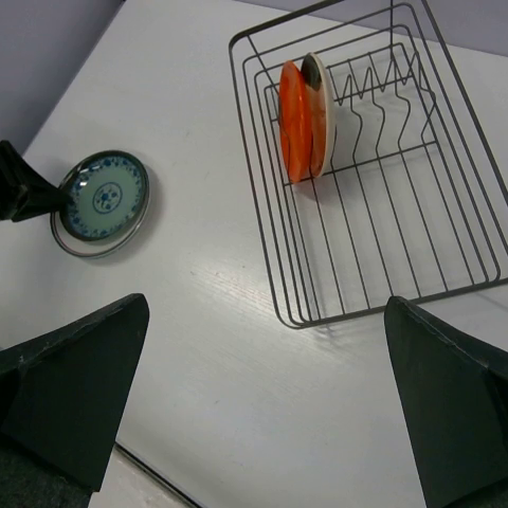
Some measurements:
whats the distance to the rack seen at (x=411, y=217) from the gripper fingers
Roughly is fine. Don't use digits. Answer: forty-two centimetres
